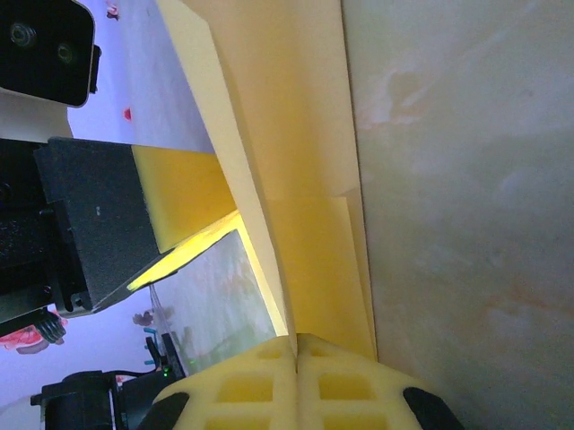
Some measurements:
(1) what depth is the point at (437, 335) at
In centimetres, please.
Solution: 6.4 cm
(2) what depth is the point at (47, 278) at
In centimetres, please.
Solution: 12.6 cm
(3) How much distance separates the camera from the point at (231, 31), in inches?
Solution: 2.7 in
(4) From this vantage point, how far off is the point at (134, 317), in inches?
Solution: 28.0 in
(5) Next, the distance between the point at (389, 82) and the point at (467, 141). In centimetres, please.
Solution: 2.0 cm
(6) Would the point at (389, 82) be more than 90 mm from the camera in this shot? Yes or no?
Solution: no
